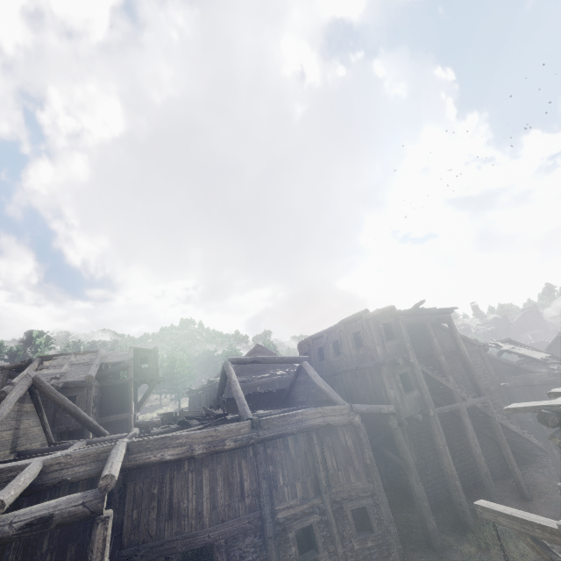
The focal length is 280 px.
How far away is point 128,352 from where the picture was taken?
1032 inches

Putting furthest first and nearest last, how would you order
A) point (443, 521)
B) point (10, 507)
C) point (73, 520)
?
1. point (443, 521)
2. point (10, 507)
3. point (73, 520)

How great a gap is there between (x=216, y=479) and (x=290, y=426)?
3.32 meters

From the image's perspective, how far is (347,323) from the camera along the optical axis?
57.8 feet

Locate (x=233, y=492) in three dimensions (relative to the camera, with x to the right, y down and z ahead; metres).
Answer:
(-1.67, 7.56, 10.02)

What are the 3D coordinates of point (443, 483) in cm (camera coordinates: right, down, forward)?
(916, 1137, 1572)

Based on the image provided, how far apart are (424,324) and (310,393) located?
326 inches

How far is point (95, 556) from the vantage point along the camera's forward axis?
6684mm

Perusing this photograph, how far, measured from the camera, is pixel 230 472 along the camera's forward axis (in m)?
10.3

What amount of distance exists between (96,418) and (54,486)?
1631 cm

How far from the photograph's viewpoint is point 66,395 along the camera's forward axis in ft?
65.8

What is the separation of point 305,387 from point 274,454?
6.29 metres

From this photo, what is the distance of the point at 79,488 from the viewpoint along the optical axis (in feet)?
28.5

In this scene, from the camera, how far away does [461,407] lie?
15633 mm

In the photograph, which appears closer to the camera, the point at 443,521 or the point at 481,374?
the point at 443,521

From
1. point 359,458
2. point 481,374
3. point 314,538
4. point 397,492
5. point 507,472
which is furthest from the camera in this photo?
point 481,374

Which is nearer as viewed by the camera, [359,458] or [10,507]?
[10,507]

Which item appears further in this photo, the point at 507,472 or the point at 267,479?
the point at 507,472

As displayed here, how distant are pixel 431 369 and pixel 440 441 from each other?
5639mm

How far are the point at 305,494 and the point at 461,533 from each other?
26.9 ft

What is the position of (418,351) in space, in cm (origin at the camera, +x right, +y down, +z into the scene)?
(944, 483, 1919)

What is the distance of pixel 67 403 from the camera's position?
13.8 m

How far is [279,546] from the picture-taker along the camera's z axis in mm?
9758
